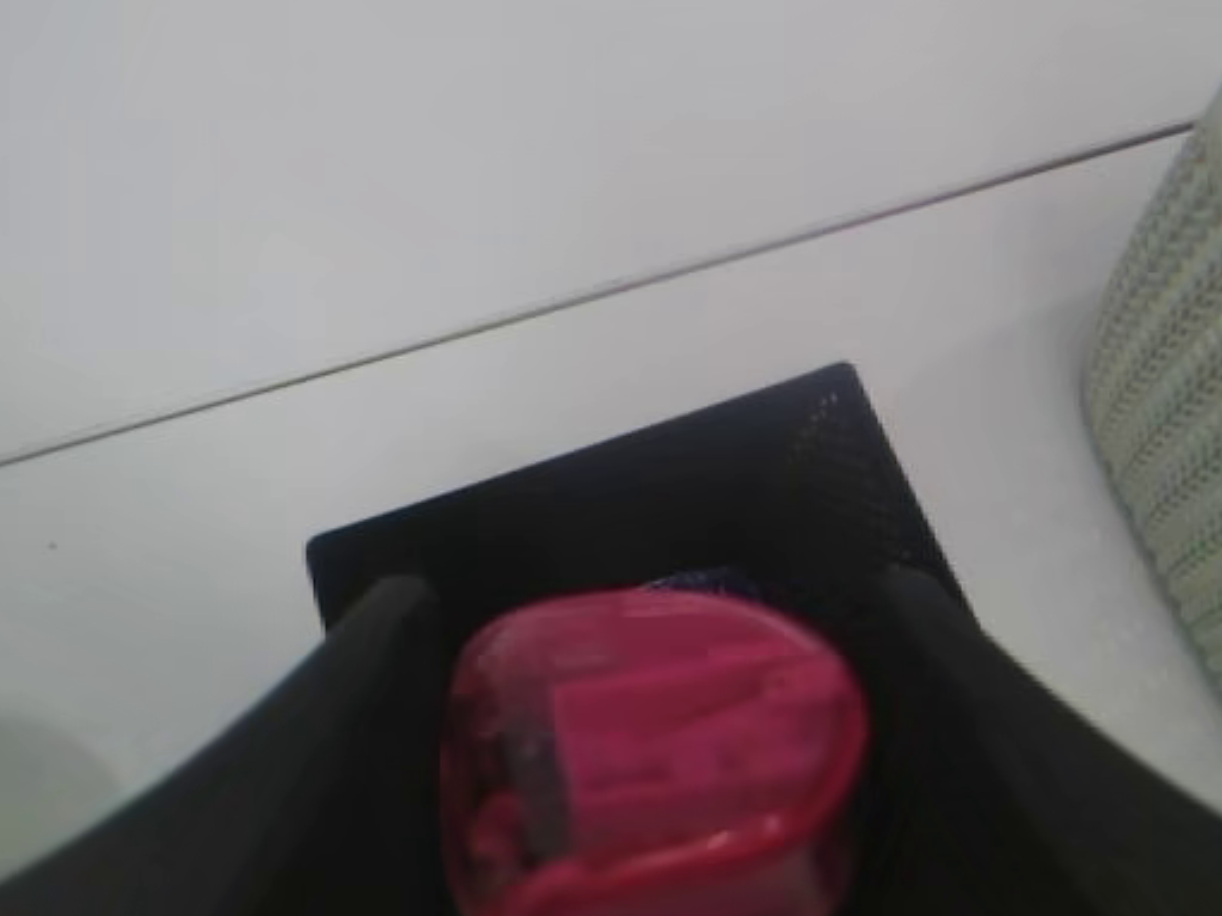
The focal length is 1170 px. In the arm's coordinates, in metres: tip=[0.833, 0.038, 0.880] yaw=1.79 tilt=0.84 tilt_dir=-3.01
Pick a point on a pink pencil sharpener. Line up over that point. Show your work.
Pink pencil sharpener: at (656, 747)
Spot straight below the gripper: (656, 659)
Error right in the image ≈ -0.002 m
Error up in the image ≈ -0.011 m
Image right, in the arm's axes = (cos(yaw), sin(yaw)) = (cos(1.79), sin(1.79)) = (-0.217, 0.976)
Image up, in the arm's axes = (-sin(yaw), cos(yaw)) = (-0.976, -0.217)
Move = error right · image right + error up · image up = -0.002 · (-0.217, 0.976) + (-0.011) · (-0.976, -0.217) = (0.011, 0.000) m
Target = tip + move = (0.833, 0.038) + (0.011, 0.000) = (0.844, 0.038) m
Distance to move = √(0.011² + 0.000²) = 0.011 m
Lined up before the move (within 0.02 m)? 0.011 < 0.02, so yes
